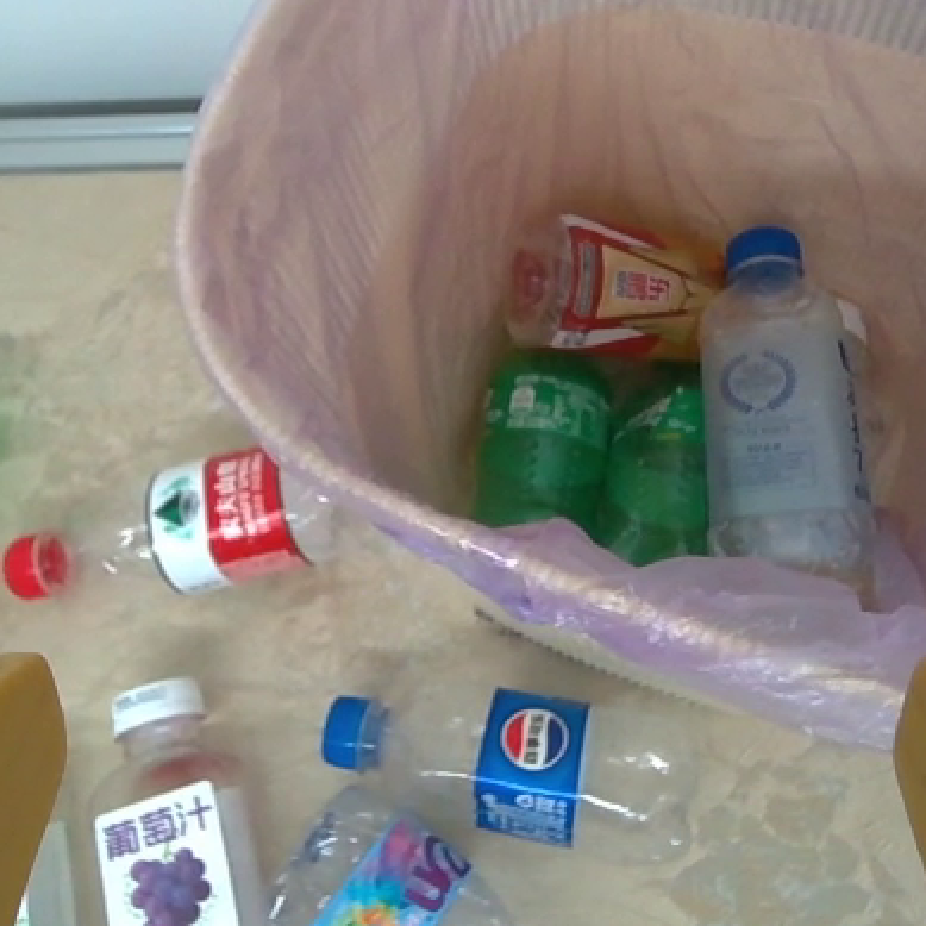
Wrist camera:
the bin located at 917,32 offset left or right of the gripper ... Right: 145 mm.
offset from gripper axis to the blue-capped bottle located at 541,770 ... Right: 25 mm, down: 240 mm.
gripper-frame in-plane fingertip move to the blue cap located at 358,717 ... Left: 52 mm, down: 250 mm.
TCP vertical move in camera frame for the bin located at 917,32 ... Up.
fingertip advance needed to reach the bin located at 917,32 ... 259 mm.
